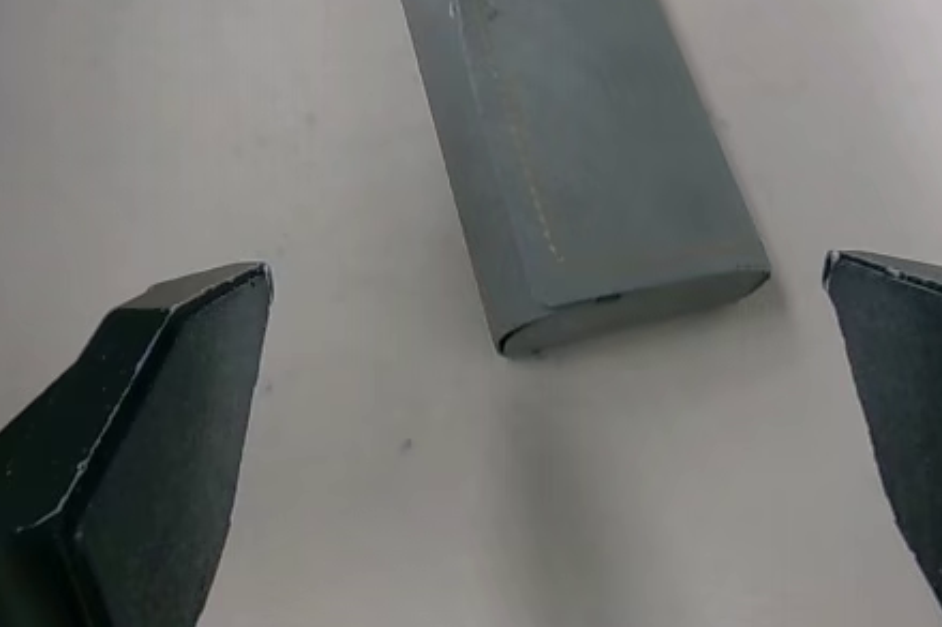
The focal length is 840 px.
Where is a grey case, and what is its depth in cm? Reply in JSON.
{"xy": [602, 210], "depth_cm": 16.4}
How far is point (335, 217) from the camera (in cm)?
18.2
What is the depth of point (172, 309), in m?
0.077
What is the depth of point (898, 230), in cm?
18.8
